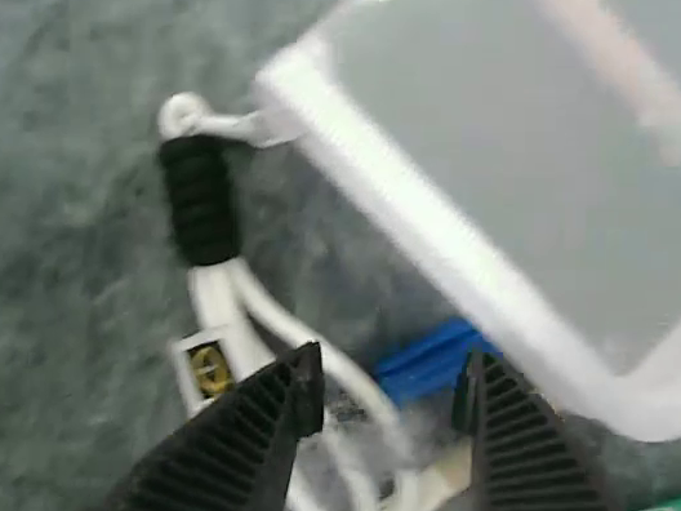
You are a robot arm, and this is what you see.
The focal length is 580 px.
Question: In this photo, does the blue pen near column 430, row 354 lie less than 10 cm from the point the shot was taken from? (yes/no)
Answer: no

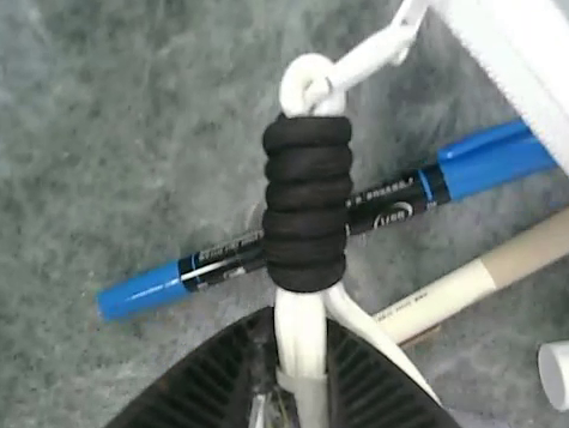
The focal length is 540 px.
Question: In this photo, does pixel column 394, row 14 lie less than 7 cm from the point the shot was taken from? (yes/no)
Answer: no

